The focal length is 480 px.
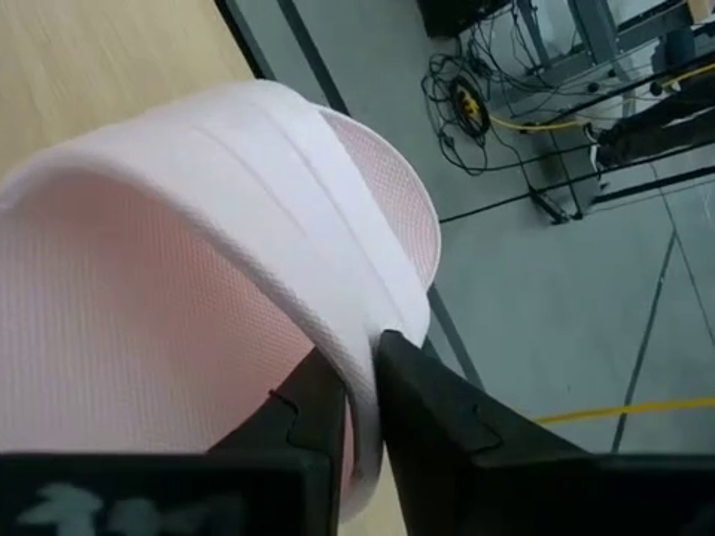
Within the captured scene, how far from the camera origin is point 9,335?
114 mm

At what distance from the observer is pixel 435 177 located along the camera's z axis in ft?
6.413

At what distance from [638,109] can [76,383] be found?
307.6 cm

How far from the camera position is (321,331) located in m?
0.088

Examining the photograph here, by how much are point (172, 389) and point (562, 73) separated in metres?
2.533

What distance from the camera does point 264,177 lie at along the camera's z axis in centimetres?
9.8

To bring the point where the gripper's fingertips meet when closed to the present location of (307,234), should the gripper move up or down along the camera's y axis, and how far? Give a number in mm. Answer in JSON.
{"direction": "up", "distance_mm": 26}

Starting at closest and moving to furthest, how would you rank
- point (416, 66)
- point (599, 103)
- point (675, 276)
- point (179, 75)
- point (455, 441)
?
point (455, 441) < point (179, 75) < point (416, 66) < point (599, 103) < point (675, 276)

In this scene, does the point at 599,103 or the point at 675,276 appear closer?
the point at 599,103

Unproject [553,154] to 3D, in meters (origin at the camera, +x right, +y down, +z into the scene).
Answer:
(1.055, -0.620, 2.716)

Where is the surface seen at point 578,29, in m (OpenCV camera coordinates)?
(0.919, -1.002, 2.095)

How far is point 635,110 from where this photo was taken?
8.700 feet

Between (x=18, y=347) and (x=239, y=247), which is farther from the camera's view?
(x=18, y=347)

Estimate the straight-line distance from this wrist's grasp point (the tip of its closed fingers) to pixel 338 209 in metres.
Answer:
0.033

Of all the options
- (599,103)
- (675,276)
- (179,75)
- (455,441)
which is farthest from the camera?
(675,276)

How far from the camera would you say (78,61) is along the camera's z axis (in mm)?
167

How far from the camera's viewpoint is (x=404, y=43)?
1953 millimetres

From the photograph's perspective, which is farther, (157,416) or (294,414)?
(157,416)

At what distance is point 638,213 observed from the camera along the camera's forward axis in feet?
12.448

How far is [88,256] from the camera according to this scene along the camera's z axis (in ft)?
0.407

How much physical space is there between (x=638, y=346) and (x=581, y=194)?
1.291m

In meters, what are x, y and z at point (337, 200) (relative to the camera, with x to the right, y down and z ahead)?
(-0.005, -0.016, 0.114)

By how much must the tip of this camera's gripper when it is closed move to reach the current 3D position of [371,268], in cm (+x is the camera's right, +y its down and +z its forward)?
(0.3, -1.9, 0.5)

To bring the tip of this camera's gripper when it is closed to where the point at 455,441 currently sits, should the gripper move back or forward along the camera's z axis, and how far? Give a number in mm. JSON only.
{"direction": "back", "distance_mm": 47}

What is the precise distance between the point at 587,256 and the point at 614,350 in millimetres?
605

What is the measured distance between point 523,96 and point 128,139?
103.73 inches

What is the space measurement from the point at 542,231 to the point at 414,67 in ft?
3.754
